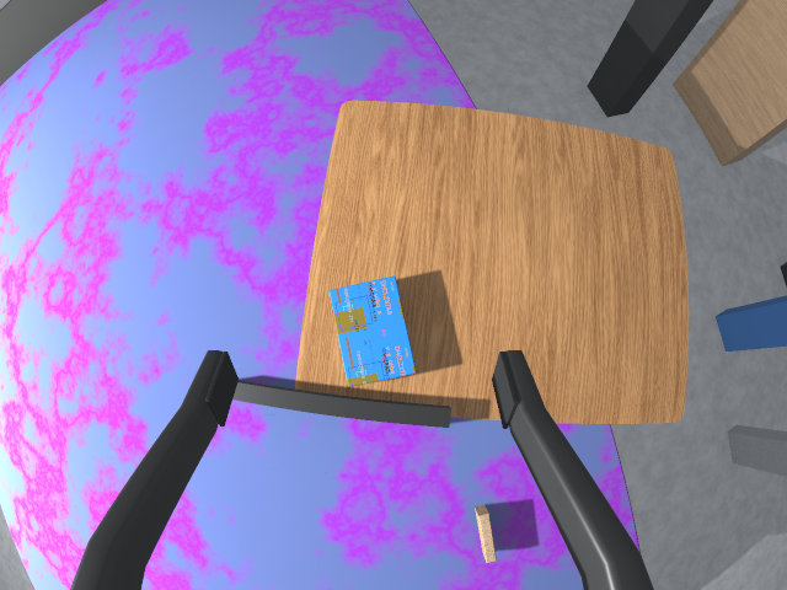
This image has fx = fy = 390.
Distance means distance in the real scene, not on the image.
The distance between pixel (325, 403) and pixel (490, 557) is 208mm.
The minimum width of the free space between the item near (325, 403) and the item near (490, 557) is 87mm.
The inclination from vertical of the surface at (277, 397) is 90°.
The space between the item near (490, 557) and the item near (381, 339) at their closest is 142mm.
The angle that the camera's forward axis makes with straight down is 10°.
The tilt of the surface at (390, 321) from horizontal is 0°.
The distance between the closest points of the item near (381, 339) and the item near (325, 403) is 10mm.
